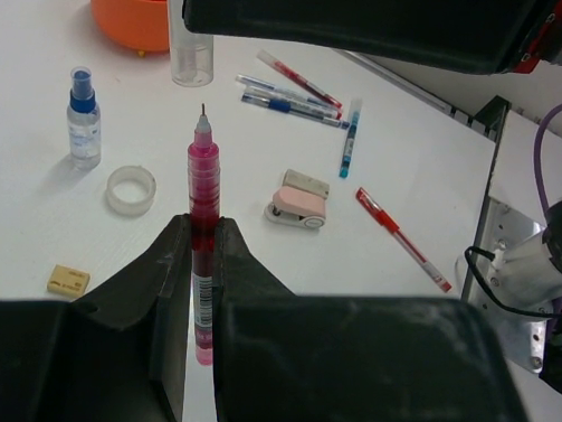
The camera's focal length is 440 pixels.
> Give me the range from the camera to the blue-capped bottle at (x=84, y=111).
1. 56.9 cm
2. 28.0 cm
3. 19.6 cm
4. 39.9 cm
4.
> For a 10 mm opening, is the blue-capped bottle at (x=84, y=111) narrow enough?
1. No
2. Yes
1.
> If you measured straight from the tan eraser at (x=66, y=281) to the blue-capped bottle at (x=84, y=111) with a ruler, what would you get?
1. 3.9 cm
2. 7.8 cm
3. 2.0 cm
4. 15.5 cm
4.
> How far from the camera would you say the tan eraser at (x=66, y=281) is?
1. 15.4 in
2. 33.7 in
1.
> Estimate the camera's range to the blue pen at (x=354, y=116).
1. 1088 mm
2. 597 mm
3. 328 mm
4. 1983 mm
2.
